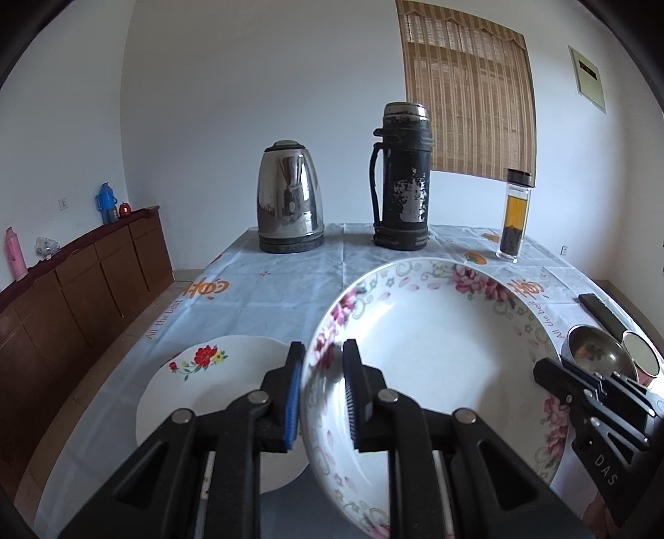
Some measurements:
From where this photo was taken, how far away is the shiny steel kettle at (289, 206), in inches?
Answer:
About 20.9 in from the camera.
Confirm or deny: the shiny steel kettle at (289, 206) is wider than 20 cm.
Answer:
no
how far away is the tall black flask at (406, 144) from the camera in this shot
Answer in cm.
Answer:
Looks like 44.2 cm.
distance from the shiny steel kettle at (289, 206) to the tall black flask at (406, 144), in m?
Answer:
Around 0.284 m, point to point.
